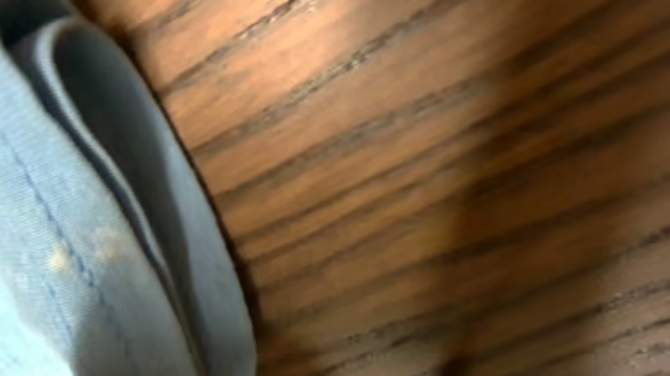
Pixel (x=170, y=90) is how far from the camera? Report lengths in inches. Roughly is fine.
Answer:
3 in
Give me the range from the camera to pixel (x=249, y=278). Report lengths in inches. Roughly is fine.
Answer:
4 in
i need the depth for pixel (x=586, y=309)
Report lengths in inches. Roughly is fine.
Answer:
3 in
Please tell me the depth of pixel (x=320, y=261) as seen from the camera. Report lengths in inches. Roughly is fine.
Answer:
3 in
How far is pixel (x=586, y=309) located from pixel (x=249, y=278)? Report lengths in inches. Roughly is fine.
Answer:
2 in
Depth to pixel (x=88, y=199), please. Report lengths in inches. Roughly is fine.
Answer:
3 in
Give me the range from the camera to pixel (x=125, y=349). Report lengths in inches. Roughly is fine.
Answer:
3 in
